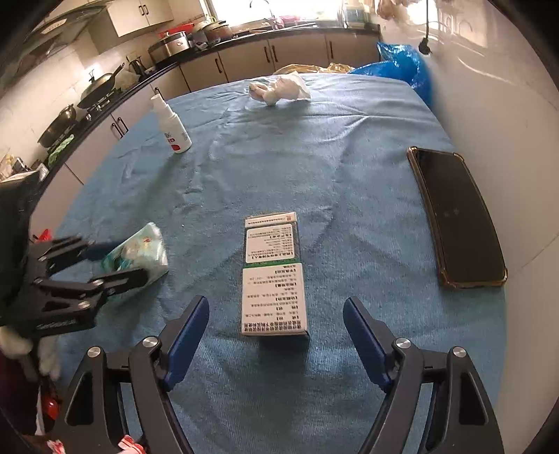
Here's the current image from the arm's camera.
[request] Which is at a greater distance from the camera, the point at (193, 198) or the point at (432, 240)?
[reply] the point at (193, 198)
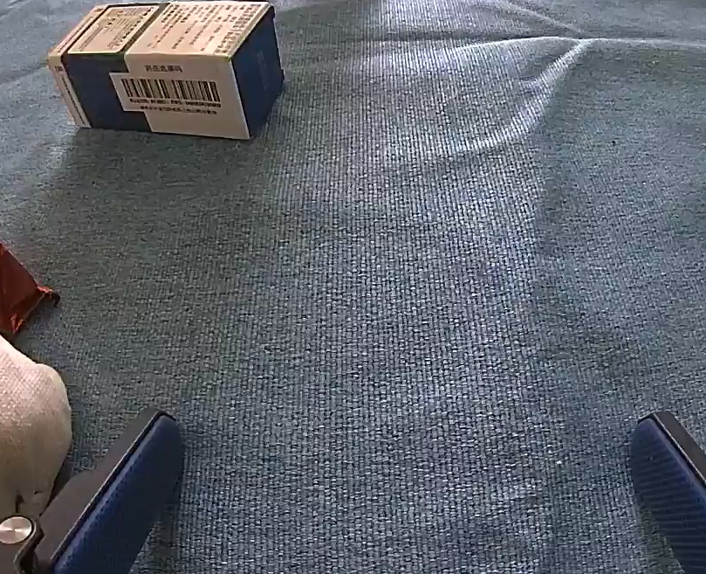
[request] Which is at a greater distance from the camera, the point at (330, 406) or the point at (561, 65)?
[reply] the point at (561, 65)
